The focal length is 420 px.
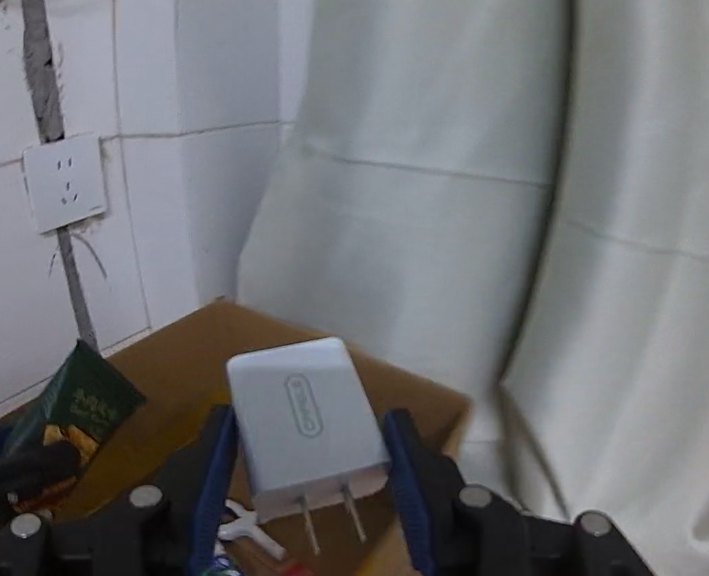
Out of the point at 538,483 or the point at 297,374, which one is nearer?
the point at 297,374

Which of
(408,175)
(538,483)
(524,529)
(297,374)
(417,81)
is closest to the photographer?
(524,529)

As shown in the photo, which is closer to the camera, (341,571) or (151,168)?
(341,571)

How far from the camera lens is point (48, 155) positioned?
0.321 metres

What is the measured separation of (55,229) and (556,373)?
47.8 centimetres

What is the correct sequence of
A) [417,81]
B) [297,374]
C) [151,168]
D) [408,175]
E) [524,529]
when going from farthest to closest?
[151,168]
[408,175]
[417,81]
[297,374]
[524,529]

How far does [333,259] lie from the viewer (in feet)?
1.047

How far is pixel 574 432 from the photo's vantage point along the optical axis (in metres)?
0.280

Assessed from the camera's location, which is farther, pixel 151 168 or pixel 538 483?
pixel 151 168

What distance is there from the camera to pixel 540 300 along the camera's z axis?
0.260 m

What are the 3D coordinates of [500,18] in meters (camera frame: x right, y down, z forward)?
(0.088, -0.155, 0.197)

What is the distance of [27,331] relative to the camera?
0.354 metres

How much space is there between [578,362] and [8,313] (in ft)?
1.714

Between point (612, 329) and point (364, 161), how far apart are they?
19.9 cm

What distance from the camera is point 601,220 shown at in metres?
0.214

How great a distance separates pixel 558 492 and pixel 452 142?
30.8 cm

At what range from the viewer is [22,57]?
26.1 centimetres

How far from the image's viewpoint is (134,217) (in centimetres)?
42.4

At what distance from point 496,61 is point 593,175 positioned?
0.280 ft

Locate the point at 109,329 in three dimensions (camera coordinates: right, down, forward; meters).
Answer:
(-0.295, 0.049, 0.446)

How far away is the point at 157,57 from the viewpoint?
32.2cm

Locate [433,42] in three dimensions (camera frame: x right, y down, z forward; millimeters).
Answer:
(50, -144, 215)
